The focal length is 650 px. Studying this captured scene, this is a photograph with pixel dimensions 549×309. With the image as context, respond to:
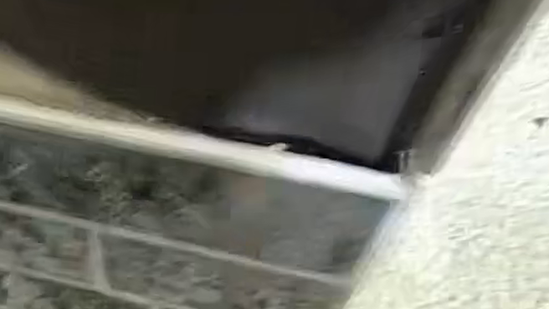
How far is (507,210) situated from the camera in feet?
1.753

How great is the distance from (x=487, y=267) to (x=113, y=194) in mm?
356

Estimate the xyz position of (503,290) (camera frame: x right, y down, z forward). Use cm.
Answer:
(15.7, 9.8, 49.3)

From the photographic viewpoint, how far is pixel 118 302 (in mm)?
298

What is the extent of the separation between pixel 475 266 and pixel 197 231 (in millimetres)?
323

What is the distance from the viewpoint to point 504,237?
520mm

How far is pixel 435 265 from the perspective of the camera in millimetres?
495

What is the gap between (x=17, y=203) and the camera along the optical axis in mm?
235

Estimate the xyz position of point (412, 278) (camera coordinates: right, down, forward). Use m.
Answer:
(0.095, 0.090, 0.485)

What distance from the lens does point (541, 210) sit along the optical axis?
0.538 m

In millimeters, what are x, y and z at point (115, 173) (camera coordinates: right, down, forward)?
(-53, 6, 211)

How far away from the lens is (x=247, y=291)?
0.262 meters

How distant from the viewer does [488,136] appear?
575 millimetres

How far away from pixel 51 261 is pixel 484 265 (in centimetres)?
33.9

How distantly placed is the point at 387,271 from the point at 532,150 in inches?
6.85

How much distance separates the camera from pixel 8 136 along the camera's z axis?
201 millimetres
